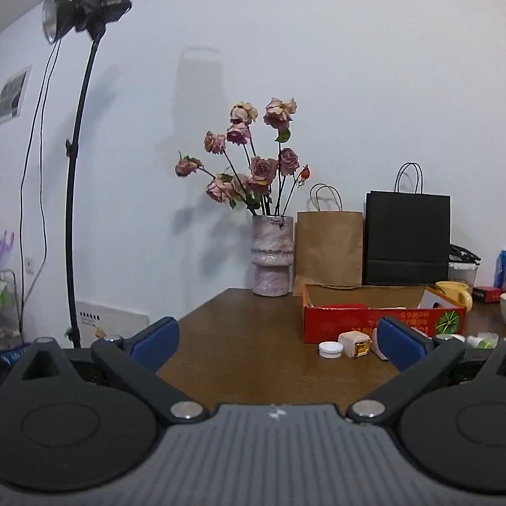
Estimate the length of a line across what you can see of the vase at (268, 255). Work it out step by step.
True span ≈ 12.4 cm
Endpoints: (251, 255), (293, 256)
Span in the image = √((293 − 251)² + (256 − 255)²) = 42 px
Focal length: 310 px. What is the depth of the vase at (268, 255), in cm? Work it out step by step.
Depth = focal length × true span ÷ span in the image = 310 × 12.4 ÷ 42 = 91.5 cm
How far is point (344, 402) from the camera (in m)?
0.352
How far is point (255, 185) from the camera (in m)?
0.821
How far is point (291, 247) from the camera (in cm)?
93.7
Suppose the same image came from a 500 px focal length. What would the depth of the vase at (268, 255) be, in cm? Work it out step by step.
Depth = focal length × true span ÷ span in the image = 500 × 12.4 ÷ 42 = 147.6 cm
